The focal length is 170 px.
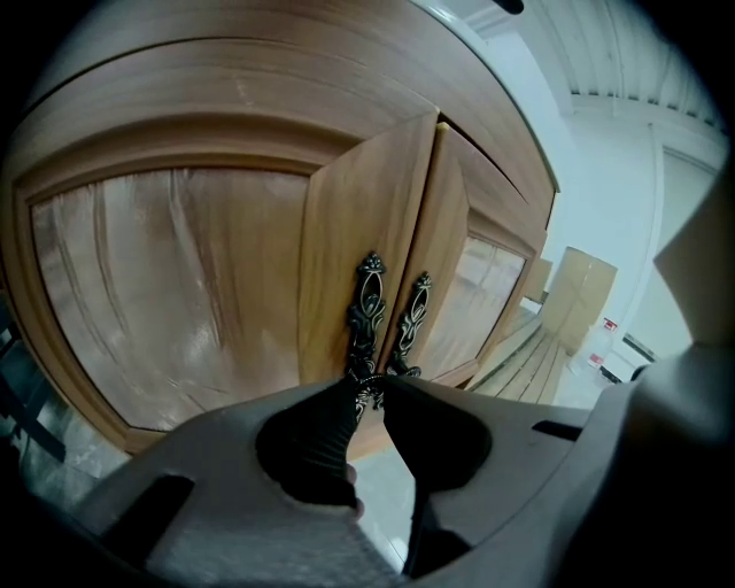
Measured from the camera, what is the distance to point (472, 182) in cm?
8.7

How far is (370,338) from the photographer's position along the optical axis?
0.105 metres

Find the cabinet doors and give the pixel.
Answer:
(194,300)

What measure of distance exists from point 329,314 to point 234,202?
7.3cm

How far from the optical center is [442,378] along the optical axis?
0.699 feet

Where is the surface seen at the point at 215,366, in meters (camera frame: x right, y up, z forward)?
(-0.094, -0.048, 0.083)

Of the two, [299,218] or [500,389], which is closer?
[299,218]

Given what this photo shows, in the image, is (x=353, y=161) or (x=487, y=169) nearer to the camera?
(x=353, y=161)

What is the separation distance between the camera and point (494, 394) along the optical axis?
554 mm

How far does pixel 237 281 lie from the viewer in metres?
0.073

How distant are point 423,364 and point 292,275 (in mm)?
156

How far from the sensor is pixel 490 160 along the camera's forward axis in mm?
93

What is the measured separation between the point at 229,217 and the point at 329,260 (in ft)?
0.166

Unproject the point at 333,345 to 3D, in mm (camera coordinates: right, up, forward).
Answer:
(-20, -34, 105)

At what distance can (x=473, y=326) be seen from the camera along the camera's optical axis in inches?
7.38

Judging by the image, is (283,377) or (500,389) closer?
(283,377)

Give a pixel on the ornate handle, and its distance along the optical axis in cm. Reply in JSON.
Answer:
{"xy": [369, 307], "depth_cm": 10.1}

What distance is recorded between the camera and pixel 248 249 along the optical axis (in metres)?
0.069

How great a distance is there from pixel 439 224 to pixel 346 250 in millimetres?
64

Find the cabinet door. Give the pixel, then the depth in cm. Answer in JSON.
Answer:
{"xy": [343, 229], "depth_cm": 8.2}
